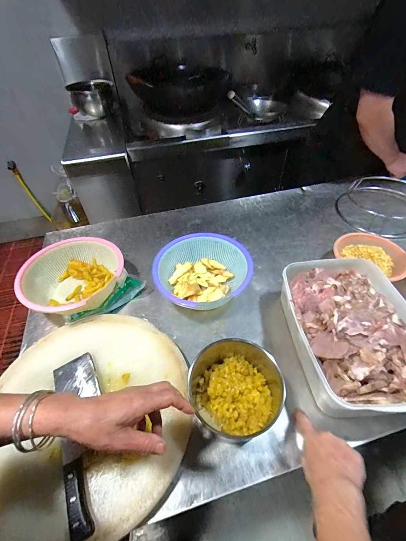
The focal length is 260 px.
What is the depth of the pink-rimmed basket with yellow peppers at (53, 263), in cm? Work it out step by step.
Edge pixels: (15, 294), (124, 260)
Physical size ≈ 29.5 cm
Size in the image = sqrt((124 - 15)^2 + (294 - 260)^2) = 114 px
Depth = focal length * physical size / size in the image = 260 * 29.5 / 114 = 67.3 cm
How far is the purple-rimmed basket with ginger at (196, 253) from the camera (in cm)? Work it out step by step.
Edge pixels: (151, 270), (253, 270)
Physical size ≈ 26.8 cm
Size in the image = 253 - 151 = 102 px
Depth = focal length * physical size / size in the image = 260 * 26.8 / 102 = 68.3 cm
